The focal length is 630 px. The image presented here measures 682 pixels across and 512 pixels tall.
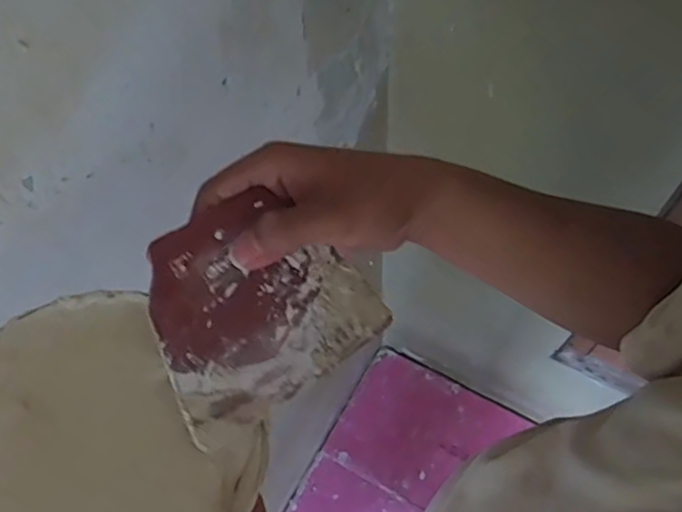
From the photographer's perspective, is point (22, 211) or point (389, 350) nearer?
point (22, 211)

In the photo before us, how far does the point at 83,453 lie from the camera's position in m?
0.301

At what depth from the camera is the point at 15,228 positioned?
0.350 metres

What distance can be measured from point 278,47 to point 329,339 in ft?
0.916

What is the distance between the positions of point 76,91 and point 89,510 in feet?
0.705

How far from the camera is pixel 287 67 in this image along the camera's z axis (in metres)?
0.541

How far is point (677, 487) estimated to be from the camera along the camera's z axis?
27.0cm

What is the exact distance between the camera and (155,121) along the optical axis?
0.416 m

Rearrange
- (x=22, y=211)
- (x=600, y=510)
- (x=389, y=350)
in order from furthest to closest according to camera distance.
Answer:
(x=389, y=350)
(x=22, y=211)
(x=600, y=510)

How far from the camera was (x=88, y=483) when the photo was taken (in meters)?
0.295

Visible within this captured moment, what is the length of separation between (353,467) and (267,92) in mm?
1104

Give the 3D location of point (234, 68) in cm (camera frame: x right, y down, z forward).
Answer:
(-8.0, -14.0, 47.0)

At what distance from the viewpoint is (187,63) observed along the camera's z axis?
0.421 metres

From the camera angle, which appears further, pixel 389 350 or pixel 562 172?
pixel 389 350

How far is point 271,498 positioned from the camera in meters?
1.400

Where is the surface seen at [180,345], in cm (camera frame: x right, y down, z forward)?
(-7.9, 4.4, 31.1)

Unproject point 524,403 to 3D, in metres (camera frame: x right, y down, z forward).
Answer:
(0.422, 0.339, 1.448)

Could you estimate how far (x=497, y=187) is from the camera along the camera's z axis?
15.67 inches

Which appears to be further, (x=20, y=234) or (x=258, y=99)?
(x=258, y=99)

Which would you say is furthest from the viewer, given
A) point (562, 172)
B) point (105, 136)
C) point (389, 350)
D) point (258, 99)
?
point (389, 350)

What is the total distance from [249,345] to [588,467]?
18.9cm

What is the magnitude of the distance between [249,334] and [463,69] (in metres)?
0.508

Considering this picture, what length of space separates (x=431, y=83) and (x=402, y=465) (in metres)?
0.973
